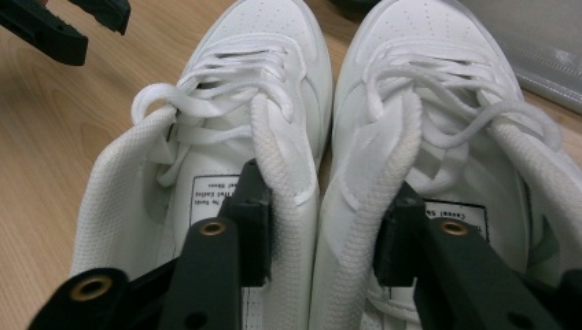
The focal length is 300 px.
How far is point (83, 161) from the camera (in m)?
0.220
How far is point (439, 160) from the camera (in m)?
0.117
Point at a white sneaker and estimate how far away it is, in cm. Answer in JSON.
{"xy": [257, 59], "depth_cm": 13.4}
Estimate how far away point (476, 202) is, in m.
0.115
